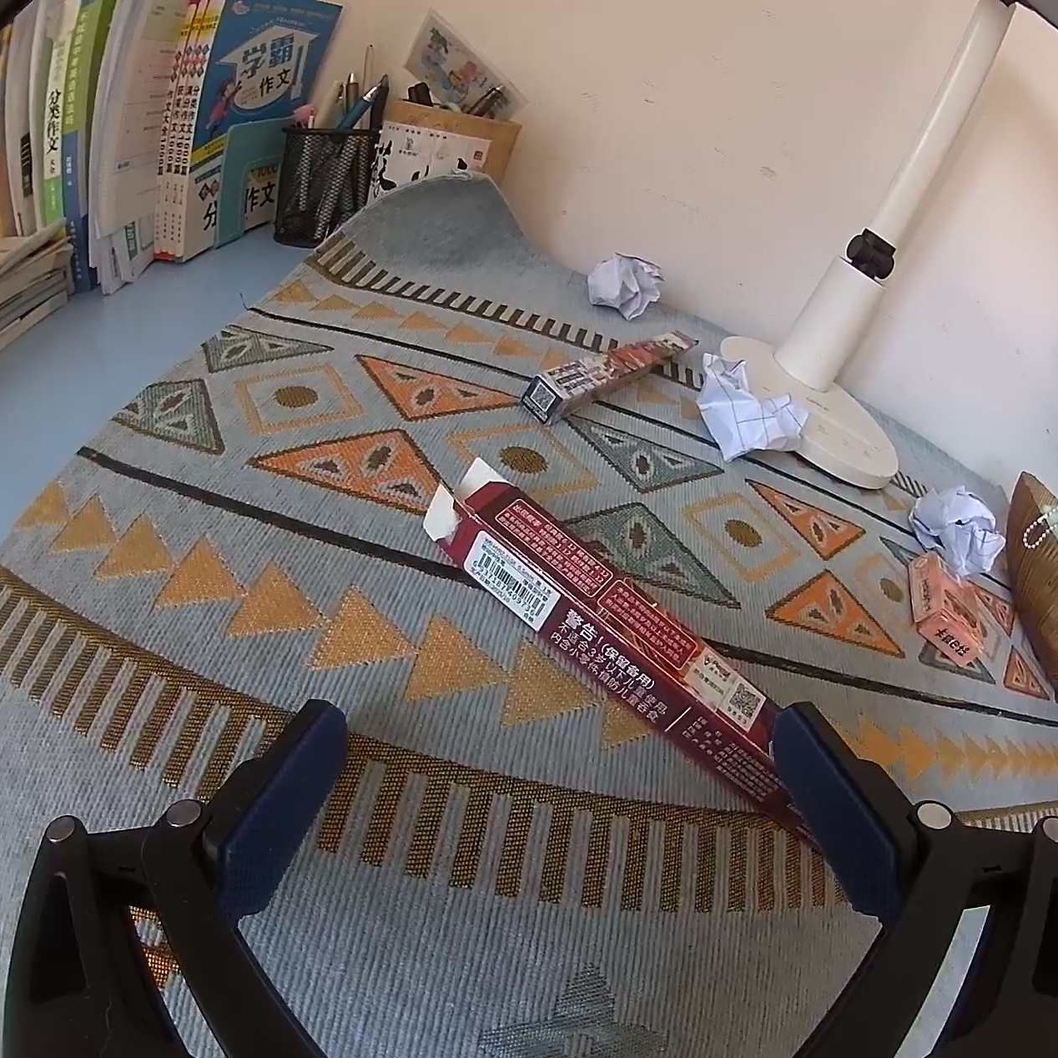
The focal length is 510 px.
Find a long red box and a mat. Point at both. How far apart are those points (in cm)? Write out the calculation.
Long red box: at (629, 643), depth: about 13.4 cm
Mat: at (229, 585), depth: about 12.6 cm
Gap in the image plane: about 11.4 cm
Depth gap = 13.4 - 12.6 = 0.8 cm
Total distance = sqrt(gap in the image plane^2 + depth gap^2) = sqrt(11.4^2 + 0.8^2) = 11.4 cm
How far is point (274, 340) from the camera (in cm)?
20.7
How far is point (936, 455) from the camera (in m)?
0.411
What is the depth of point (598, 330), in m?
0.311
